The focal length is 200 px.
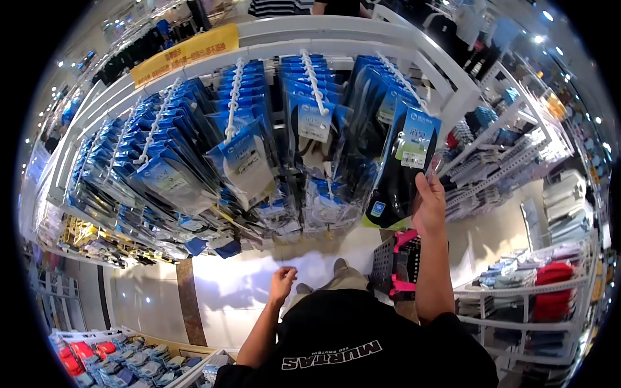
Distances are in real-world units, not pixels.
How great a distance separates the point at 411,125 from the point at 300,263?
1.477 metres

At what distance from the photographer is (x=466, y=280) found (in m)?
1.732

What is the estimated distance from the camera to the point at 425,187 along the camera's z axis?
308 mm

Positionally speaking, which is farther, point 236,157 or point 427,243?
point 427,243

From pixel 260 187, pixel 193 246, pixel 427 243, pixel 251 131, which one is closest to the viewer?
pixel 251 131

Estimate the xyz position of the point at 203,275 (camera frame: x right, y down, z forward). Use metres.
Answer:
(-1.105, 0.633, 1.505)

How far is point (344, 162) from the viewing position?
0.559 m

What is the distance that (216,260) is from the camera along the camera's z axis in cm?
150.6

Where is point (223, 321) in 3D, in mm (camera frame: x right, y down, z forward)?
(-867, 993, 1356)

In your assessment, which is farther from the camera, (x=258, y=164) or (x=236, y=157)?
(x=258, y=164)

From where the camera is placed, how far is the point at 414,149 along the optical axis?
0.947 feet

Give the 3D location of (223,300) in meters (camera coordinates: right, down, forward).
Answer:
(-0.860, 0.804, 1.407)

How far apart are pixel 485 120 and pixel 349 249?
147.2 centimetres

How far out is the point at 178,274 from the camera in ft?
4.881

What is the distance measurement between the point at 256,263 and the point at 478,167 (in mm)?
1854

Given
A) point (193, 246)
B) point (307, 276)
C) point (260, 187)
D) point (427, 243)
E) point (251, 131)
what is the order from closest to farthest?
point (251, 131) < point (427, 243) < point (260, 187) < point (193, 246) < point (307, 276)

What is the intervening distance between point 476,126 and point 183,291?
278.2 centimetres

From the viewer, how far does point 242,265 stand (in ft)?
5.003

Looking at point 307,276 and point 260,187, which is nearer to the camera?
point 260,187

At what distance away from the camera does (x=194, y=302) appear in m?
1.409

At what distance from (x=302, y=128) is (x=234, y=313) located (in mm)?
1638

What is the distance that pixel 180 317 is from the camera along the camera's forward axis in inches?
53.20

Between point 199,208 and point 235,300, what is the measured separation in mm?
1341
